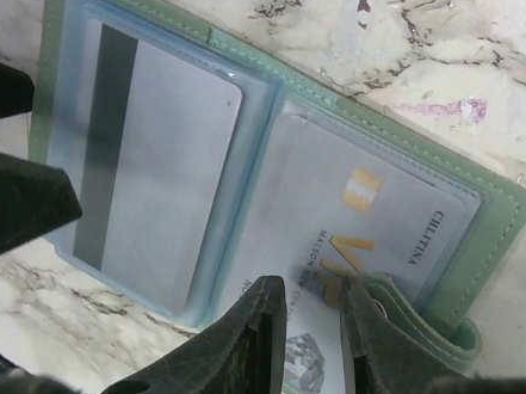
Query: Quick one: left or right to line the gripper up with the credit card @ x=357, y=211?
Result: Right
Query: Quick check: is the hand left or right of the card holder @ x=247, y=178 in the frame?
Result: Right
